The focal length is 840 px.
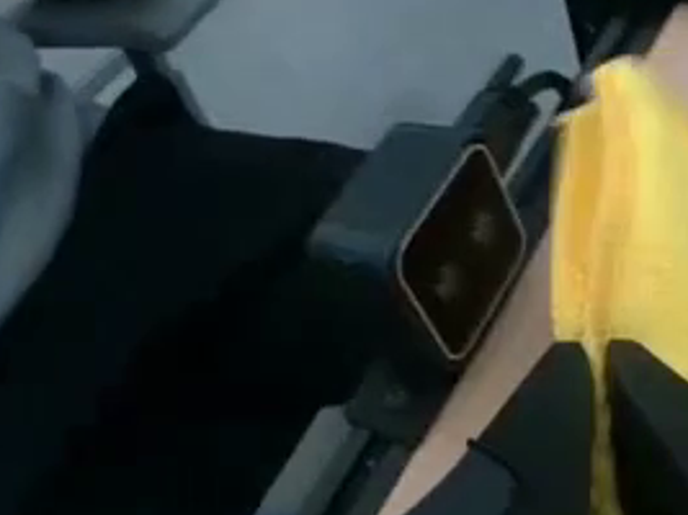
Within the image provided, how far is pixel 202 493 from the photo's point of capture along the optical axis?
0.481 meters

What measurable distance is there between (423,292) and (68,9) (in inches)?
24.14

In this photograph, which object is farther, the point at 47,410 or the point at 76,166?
the point at 76,166

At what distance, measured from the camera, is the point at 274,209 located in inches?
22.44

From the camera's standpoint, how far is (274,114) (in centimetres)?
181.9

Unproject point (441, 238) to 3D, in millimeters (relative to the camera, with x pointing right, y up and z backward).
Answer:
(23, 4, -195)

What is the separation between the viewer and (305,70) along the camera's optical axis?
1.888 metres

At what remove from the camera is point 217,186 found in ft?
1.967

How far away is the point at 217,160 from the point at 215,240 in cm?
8.7

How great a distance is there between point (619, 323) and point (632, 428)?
0.171 feet

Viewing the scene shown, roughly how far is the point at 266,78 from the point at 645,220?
1.830 metres

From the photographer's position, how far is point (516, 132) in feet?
0.740

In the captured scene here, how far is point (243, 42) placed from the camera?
81.00 inches

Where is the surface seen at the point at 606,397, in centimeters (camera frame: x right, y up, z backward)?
(2.8, -1.5, -8.8)

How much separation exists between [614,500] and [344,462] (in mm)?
135

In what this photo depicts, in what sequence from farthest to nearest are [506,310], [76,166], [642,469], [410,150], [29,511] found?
[76,166] → [29,511] → [506,310] → [410,150] → [642,469]

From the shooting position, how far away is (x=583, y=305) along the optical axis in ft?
0.433

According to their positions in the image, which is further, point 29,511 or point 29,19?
point 29,19

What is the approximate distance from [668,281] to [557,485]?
85 millimetres

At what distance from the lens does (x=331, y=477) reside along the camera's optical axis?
216 mm

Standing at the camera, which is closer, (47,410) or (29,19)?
(47,410)

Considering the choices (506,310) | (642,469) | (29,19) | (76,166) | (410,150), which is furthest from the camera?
(29,19)

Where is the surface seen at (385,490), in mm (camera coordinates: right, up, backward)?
(11, -57, -208)
